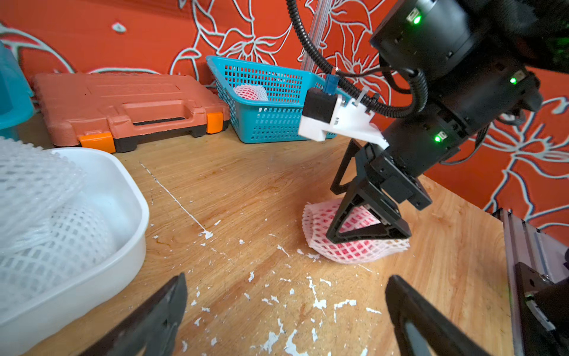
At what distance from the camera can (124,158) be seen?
0.315 metres

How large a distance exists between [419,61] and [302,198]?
247 millimetres

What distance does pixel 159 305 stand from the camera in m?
0.077

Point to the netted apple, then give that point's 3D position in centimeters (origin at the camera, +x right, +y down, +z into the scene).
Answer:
(348, 253), at (7.4, 9.3, 24.3)

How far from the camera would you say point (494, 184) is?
525 mm

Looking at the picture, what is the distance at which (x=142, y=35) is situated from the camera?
1.349 feet

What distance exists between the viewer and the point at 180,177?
0.317 metres

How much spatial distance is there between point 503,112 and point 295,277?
9.71 inches

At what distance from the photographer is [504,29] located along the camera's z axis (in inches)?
5.21

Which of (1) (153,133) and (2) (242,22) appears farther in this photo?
(2) (242,22)

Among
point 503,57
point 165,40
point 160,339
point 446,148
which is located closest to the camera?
point 160,339

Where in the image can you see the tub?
(135,215)

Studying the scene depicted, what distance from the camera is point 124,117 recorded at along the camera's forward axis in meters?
0.298

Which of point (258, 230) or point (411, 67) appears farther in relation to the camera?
point (258, 230)

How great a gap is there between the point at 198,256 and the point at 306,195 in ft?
0.644

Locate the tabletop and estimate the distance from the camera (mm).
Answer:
(247, 185), 340 mm

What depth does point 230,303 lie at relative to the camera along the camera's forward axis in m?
0.205

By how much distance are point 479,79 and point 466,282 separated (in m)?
0.300

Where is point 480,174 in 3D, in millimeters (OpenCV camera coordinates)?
(522, 6, 539)

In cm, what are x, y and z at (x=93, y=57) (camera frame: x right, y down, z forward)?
(-37.0, -20.4, 37.8)
